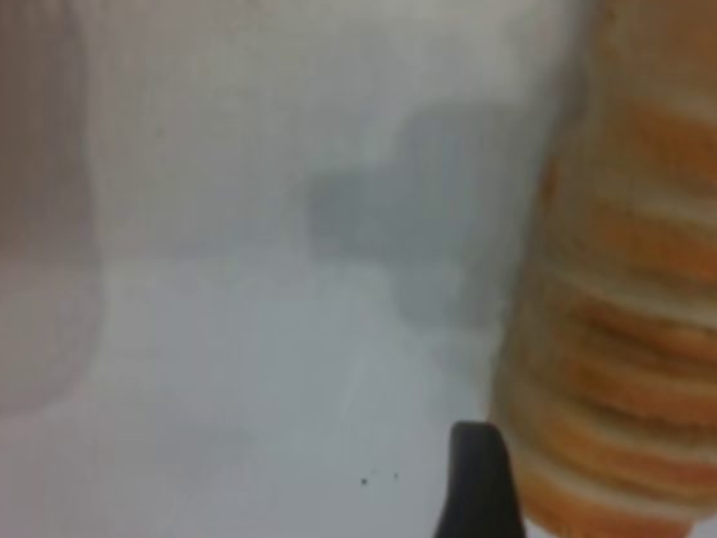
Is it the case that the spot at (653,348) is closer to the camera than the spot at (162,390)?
Yes
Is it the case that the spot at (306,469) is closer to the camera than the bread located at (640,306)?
No
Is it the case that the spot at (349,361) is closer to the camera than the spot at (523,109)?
No
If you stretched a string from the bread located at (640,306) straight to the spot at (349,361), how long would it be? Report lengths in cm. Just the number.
8
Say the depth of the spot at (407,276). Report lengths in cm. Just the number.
19
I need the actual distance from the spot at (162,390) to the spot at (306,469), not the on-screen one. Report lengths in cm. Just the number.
5
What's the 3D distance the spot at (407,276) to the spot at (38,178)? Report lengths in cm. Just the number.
9
